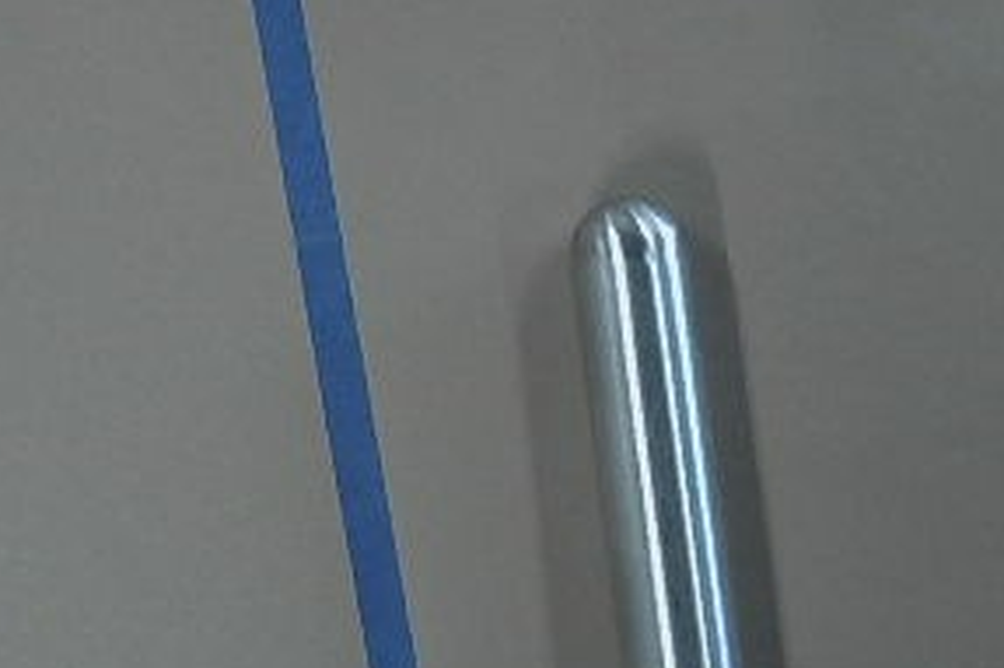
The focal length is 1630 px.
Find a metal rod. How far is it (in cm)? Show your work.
Pixel: (631, 264)
Endpoints: (624, 635), (732, 622)
Span in pixels = √((732 - 624)² + (635 - 622)²) = 109 px
Physical span ≈ 2.2 cm
Distance = focal length × physical span / span in pixels = 1630 × 2.2 / 109 = 32.9 cm
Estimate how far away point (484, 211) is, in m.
0.34
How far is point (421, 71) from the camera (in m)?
0.34
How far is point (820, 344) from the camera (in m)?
0.35
